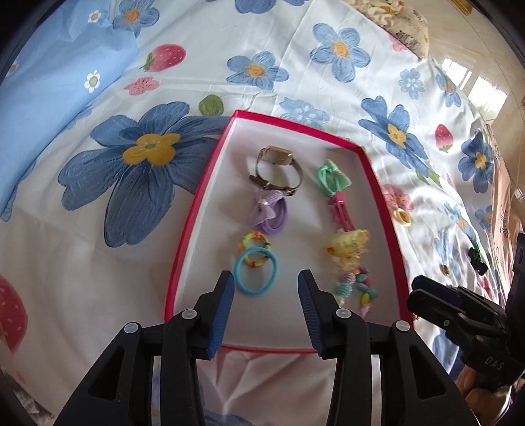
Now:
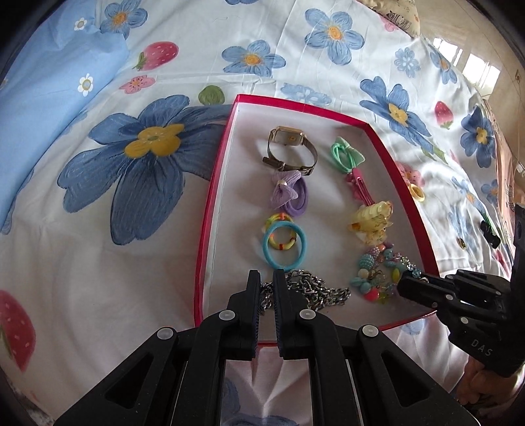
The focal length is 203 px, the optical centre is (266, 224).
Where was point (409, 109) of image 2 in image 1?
[408, 130]
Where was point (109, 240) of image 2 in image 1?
[102, 241]
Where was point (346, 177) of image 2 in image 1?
[329, 199]
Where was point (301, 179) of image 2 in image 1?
[282, 199]
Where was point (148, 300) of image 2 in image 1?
[132, 300]
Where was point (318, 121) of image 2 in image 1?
[311, 142]
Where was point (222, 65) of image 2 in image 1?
[226, 74]
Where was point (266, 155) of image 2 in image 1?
[253, 173]
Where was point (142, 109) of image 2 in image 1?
[144, 113]
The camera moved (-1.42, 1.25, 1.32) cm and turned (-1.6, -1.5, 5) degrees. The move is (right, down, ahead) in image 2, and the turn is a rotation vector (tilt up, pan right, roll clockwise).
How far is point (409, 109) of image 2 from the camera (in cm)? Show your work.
In image 1: (408, 130)
Lens distortion: too large to triangulate
Depth by eye ~ 45.5 cm
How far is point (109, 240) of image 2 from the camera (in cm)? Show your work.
In image 1: (102, 241)
Lens distortion: too large to triangulate
Depth by eye ~ 14.8 cm
